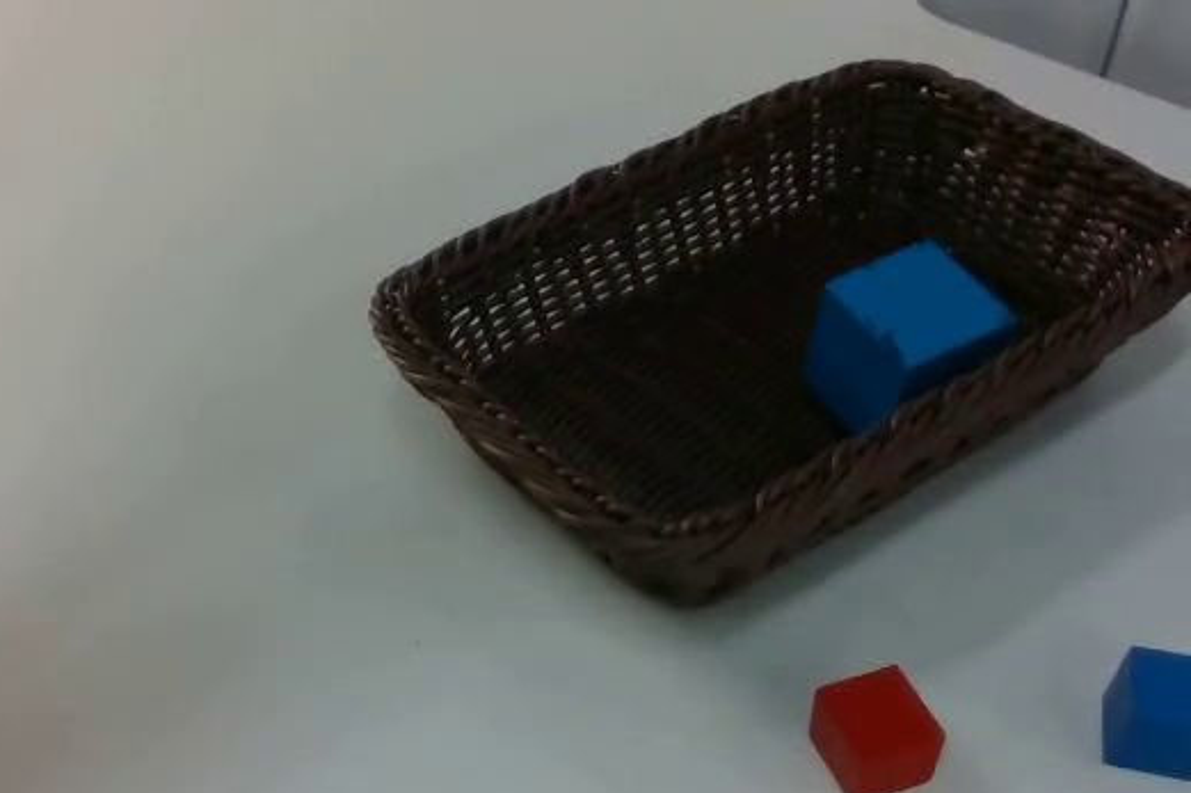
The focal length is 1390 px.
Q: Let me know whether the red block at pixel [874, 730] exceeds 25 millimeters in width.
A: Yes
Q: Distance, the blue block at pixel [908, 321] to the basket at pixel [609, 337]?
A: 130 millimeters
